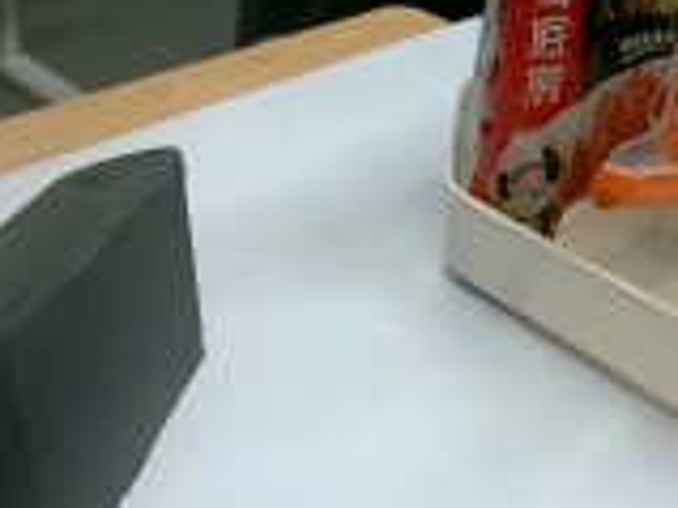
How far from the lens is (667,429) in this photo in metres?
0.357

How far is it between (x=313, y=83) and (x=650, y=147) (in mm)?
275

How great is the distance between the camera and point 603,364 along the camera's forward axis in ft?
1.243

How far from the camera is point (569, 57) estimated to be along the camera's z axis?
0.368 meters

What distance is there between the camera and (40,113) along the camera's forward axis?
1.728 ft

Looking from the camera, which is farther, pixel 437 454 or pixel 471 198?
pixel 471 198

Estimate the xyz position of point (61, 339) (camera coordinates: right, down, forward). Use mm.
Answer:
(-21, 7, 75)

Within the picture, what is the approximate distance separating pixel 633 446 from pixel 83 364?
309 mm

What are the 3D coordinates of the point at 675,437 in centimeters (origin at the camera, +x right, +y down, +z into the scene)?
(13.4, 7.3, 35.3)

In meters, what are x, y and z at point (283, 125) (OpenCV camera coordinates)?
(-0.028, -0.071, 0.527)

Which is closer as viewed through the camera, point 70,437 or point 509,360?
point 70,437

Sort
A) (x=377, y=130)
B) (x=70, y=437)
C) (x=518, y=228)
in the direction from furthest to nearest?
(x=377, y=130)
(x=518, y=228)
(x=70, y=437)

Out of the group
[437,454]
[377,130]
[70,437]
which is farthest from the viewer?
[377,130]

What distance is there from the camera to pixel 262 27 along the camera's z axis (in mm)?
1612

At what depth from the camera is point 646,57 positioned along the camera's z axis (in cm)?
39.9

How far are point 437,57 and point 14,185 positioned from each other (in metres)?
0.298

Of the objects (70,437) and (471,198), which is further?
(471,198)

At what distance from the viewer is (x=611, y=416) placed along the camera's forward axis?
361 mm

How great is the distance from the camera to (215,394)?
1.161 ft

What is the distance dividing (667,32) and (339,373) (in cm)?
21.1

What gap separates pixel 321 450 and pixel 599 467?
0.103m

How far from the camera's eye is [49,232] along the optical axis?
0.082m

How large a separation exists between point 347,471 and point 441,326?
0.303 feet
